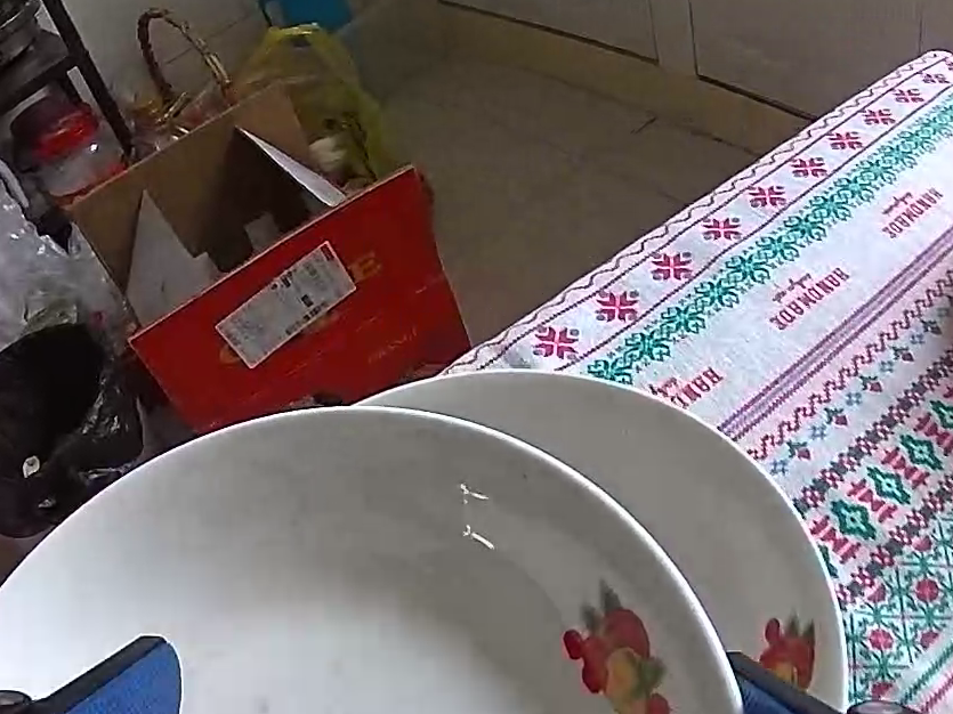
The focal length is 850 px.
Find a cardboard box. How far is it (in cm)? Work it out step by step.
Position in the image: (346, 309)
Endpoints: (138, 331), (426, 194)
Size in pixels = √((426 - 138)² + (331 - 194)²) = 319 px
Real size ≈ 29.3 cm
Distance from the camera = focal length × real size / size in pixels = 850 × 29.3 / 319 = 78.1 cm
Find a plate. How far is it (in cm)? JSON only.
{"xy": [385, 602], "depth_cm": 16.4}
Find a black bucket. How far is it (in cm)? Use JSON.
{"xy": [3, 453], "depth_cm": 92.3}
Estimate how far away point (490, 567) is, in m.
0.154
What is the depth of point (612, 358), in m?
0.283
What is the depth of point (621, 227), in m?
1.191
